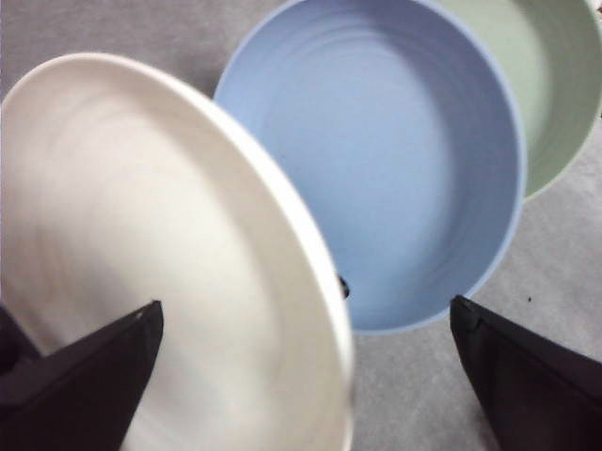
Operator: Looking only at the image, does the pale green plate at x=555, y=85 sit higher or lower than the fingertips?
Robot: higher
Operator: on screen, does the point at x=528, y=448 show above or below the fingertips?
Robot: below
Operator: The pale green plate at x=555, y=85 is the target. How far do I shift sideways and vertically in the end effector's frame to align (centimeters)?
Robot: 18 cm to the right, 6 cm up
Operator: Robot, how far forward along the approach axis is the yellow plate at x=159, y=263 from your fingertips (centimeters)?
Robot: 6 cm
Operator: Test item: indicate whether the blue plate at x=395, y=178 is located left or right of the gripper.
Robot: right
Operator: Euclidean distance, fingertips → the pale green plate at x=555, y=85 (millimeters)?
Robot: 290 mm
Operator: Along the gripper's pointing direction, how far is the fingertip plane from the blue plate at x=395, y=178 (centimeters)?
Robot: 14 cm
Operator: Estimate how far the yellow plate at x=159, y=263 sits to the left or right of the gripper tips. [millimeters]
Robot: 65 mm to the left
